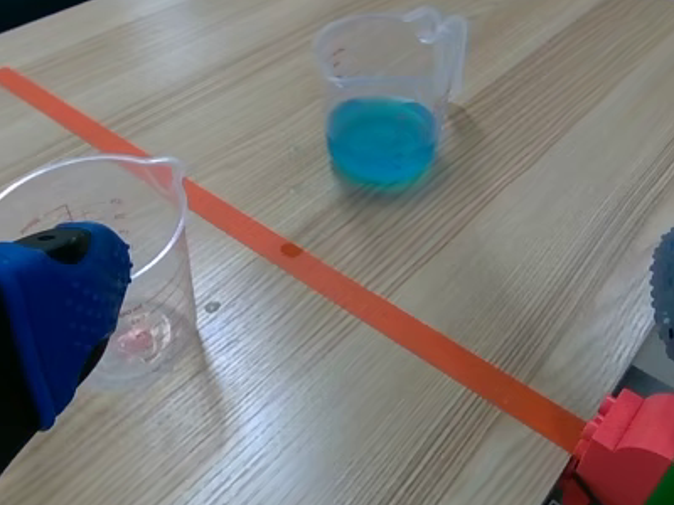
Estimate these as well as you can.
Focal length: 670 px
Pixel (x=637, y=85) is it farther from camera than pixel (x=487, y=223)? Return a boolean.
True
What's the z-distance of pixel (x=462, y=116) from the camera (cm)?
50.2 centimeters.
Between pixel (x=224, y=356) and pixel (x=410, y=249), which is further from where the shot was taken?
Pixel (x=410, y=249).
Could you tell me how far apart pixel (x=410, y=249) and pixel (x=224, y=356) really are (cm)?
12.8 centimeters.
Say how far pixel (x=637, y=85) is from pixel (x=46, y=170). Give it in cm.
45.8 centimeters.
